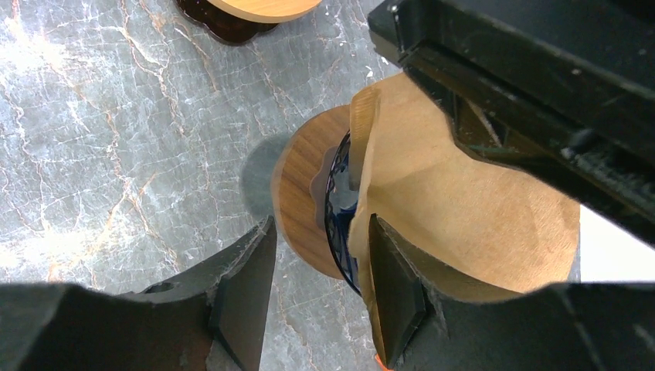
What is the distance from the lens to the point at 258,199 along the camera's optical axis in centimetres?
30.6

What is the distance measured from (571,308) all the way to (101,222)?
11.79 inches

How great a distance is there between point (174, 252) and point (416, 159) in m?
0.222

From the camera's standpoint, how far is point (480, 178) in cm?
15.2

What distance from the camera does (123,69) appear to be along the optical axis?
257 millimetres

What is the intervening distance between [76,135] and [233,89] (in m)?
0.124

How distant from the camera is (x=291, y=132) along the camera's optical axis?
1.038ft

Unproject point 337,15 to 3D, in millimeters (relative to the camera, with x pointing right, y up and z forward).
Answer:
(11, 169, 329)

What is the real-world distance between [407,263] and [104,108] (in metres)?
0.264

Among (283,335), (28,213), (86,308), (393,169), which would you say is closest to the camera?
(86,308)

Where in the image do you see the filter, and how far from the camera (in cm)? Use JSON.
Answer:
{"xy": [471, 209], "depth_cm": 15.4}

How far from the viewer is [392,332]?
0.099 meters

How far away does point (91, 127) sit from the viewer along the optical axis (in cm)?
25.1

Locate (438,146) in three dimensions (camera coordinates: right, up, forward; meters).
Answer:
(0.051, 0.018, 0.150)

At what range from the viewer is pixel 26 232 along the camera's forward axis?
0.238 meters

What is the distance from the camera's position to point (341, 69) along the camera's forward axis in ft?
1.094

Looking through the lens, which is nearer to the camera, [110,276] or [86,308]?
[86,308]

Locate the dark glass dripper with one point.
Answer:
(340, 201)

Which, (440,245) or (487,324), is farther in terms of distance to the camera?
(440,245)
